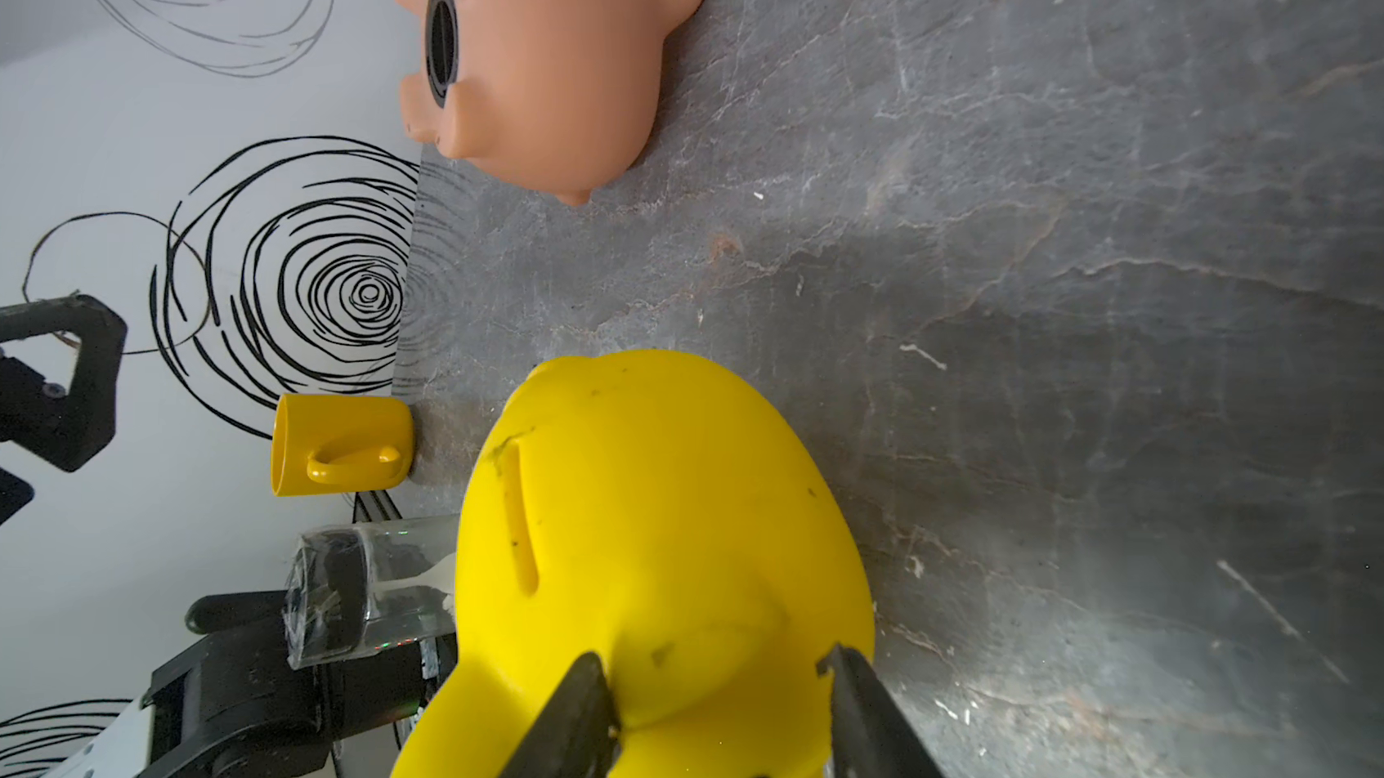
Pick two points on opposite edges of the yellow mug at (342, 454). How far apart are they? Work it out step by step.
Real size ≈ 8.0 cm
Edge pixels: (342, 395), (342, 492)
Size in pixels = 492 - 395 = 97 px
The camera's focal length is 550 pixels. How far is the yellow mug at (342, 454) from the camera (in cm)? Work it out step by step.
Distance from the camera = focal length · real size / size in pixels = 550 · 8.0 / 97 = 45.4 cm
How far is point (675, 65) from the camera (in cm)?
26.0
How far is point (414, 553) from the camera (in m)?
0.309
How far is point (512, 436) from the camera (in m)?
0.122
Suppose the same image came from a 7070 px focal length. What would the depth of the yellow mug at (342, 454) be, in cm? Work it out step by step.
Distance from the camera = focal length · real size / size in pixels = 7070 · 8.0 / 97 = 583.1 cm
